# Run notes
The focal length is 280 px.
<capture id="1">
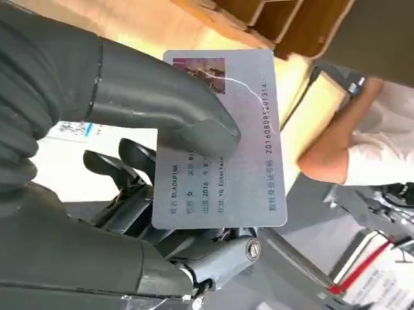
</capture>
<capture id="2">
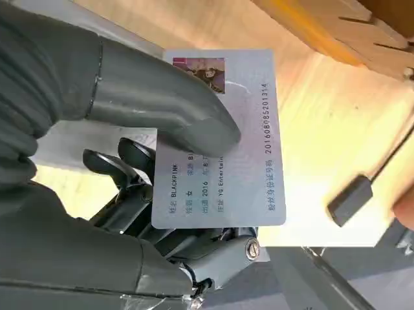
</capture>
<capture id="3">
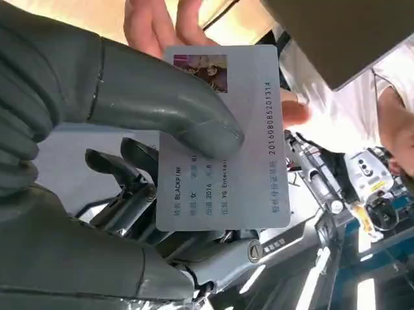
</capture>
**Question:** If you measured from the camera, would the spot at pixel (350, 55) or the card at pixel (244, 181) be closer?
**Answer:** card at pixel (244, 181)

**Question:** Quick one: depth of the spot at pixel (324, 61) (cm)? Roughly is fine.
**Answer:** 28

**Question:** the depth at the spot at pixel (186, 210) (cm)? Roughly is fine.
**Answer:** 12

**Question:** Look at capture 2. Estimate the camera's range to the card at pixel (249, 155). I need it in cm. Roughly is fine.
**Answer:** 13

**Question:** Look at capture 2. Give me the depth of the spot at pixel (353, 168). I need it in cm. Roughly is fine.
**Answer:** 37

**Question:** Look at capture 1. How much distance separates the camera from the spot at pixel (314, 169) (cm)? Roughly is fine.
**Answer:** 58

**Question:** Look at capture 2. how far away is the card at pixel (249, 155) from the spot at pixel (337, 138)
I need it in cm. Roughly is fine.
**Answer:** 25

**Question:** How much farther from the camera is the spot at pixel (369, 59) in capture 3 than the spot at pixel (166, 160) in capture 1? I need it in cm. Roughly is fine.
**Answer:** 11

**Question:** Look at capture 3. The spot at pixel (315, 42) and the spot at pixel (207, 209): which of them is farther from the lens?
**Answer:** spot at pixel (315, 42)

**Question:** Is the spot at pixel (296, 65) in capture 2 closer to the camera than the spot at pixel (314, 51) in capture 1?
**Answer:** no

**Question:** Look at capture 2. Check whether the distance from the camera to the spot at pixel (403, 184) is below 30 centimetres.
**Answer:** no

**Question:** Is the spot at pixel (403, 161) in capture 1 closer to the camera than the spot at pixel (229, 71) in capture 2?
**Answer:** no

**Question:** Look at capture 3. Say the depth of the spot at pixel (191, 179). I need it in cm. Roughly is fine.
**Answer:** 12

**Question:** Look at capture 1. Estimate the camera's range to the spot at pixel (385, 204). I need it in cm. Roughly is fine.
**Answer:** 181

